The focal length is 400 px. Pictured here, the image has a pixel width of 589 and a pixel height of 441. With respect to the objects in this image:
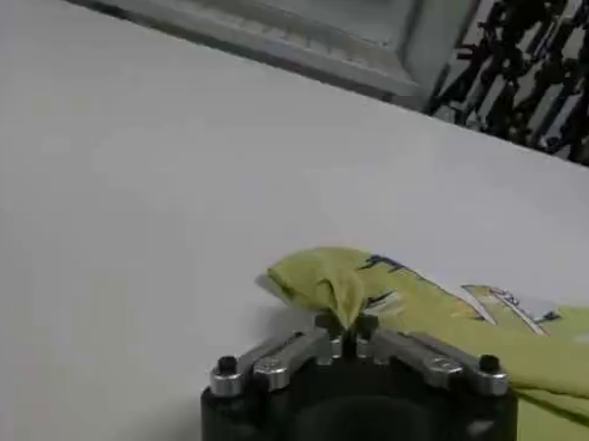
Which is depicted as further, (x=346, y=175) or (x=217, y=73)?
(x=217, y=73)

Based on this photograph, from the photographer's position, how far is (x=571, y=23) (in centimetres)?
104.4

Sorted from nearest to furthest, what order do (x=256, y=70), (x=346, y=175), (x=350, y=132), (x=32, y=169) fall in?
(x=32, y=169) < (x=346, y=175) < (x=350, y=132) < (x=256, y=70)

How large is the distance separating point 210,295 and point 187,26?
92.8 centimetres

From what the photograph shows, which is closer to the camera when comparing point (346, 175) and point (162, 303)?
point (162, 303)

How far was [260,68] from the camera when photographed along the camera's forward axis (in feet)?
1.844

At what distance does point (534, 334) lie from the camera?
259mm

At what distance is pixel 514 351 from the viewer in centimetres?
23.2

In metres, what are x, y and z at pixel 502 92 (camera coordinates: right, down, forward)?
(0.571, -0.352, 1.051)

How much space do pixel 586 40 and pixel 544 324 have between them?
1.264m

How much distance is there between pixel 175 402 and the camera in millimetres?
174

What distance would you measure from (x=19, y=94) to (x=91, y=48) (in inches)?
5.76

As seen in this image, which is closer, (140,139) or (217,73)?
(140,139)

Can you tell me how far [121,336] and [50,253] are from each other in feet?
0.222

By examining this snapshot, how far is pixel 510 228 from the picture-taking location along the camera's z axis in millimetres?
393

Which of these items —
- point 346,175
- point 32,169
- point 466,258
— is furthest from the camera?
point 346,175

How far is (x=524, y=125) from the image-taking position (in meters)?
1.190

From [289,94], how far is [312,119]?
0.067 meters

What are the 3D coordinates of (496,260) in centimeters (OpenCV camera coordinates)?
(17.7, 3.5, 33.5)

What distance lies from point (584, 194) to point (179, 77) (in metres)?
0.566

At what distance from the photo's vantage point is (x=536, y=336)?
0.257 meters

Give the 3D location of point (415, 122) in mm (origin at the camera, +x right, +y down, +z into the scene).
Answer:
(177, -142, 566)

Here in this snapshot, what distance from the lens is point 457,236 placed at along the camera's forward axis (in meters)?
0.349
